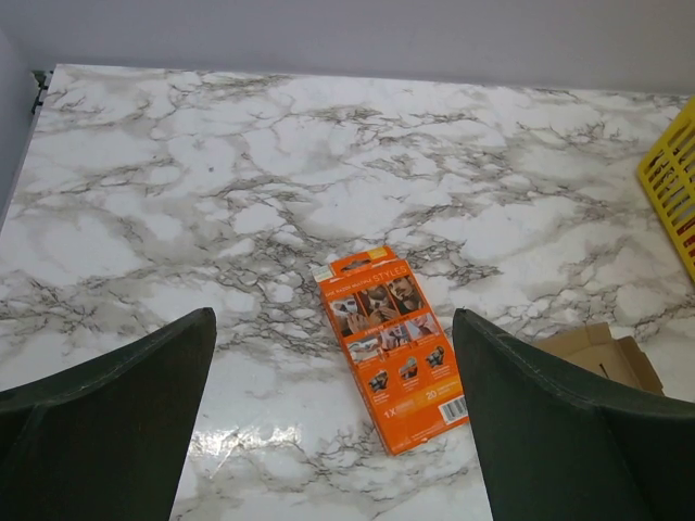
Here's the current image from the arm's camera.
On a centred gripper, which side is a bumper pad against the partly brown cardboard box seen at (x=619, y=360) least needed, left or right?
Left
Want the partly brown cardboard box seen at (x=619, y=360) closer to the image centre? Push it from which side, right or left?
Right
